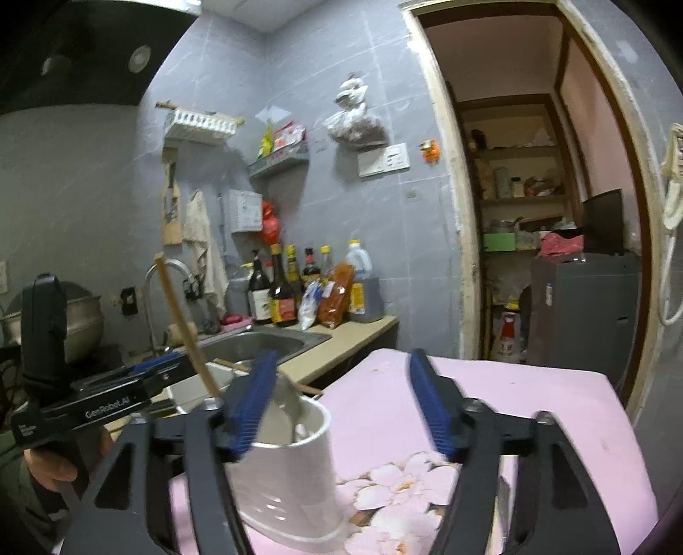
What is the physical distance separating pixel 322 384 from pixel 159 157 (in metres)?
0.863

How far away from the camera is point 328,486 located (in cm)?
13.0

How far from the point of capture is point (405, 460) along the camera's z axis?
226mm

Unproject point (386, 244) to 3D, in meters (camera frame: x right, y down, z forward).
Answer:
(0.151, -0.126, 0.811)

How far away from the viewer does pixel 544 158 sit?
1338 millimetres

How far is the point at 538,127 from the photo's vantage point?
4.192 ft

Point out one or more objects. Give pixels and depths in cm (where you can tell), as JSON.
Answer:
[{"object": "holder", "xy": [290, 470], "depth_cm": 11.7}, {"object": "pink-covered table", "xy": [512, 405], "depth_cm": 26.8}, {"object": "chopstick", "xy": [187, 337]}, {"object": "spoon", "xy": [286, 405], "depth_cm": 15.9}]

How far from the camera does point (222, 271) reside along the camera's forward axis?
2.689 ft

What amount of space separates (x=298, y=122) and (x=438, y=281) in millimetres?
827

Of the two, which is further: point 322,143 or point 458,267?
point 322,143

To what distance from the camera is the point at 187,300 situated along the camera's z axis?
774 mm

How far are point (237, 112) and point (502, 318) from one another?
1.906 metres

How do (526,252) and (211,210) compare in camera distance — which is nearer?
(211,210)

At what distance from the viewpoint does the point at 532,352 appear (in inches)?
44.48

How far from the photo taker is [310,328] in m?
0.791

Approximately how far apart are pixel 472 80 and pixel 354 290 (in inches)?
78.10

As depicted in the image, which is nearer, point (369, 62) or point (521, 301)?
point (369, 62)

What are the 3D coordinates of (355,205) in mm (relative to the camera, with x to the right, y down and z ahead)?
(56, -266, 849)
